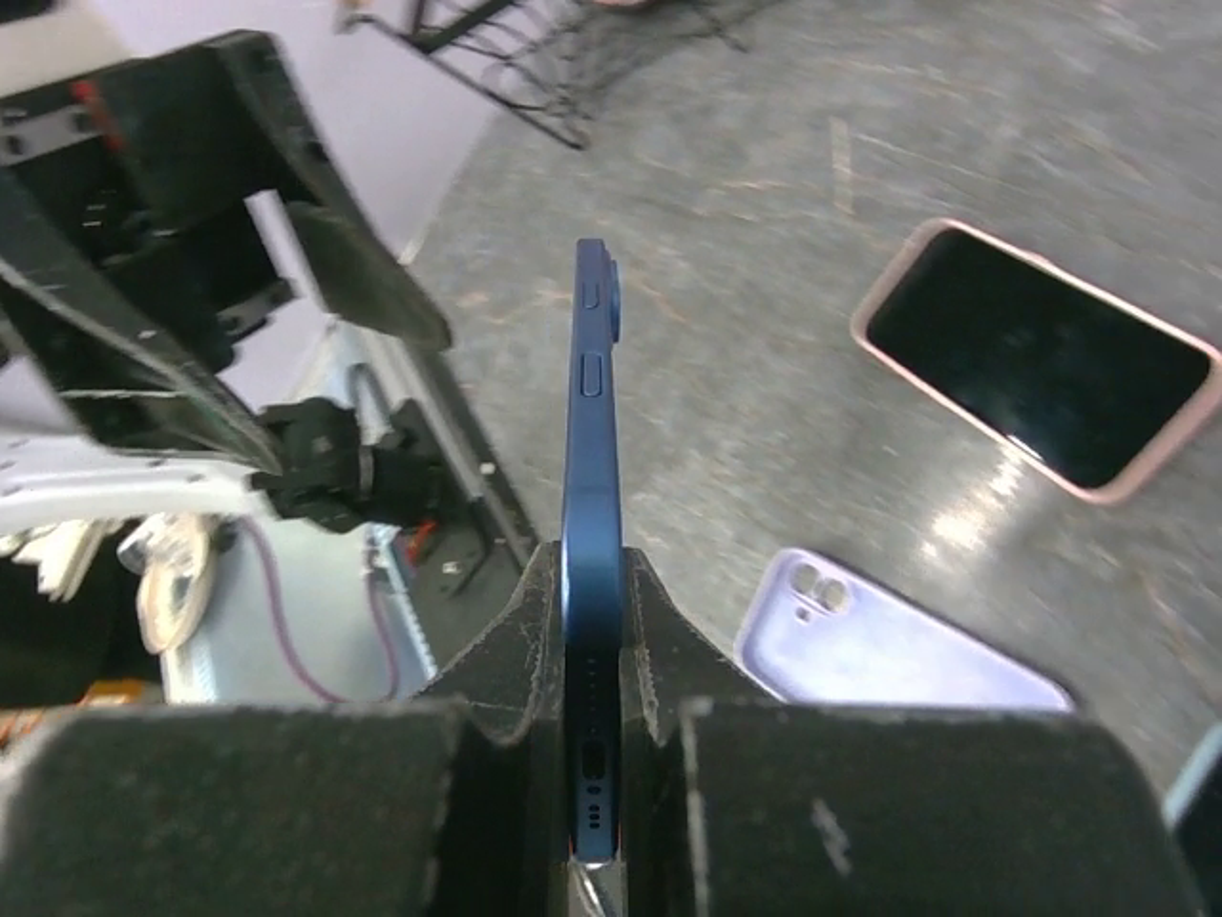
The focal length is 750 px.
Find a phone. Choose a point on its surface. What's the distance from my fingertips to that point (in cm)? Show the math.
Where the fingertips would meet: at (597, 564), depth: about 14.9 cm
Phone: at (1079, 381), depth: about 31.9 cm
Forward = object depth - fingertip depth = 31.9 - 14.9 = 17.0 cm
Right of the fingertips: about 20.6 cm
Down from the fingertips: about -5.5 cm
Total distance = sqrt(forward^2 + right^2 + down^2) = sqrt(17.0^2 + 20.6^2 + (-5.5)^2) = 27.3 cm
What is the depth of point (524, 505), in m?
0.563
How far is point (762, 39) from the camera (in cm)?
49.4
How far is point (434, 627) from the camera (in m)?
0.600
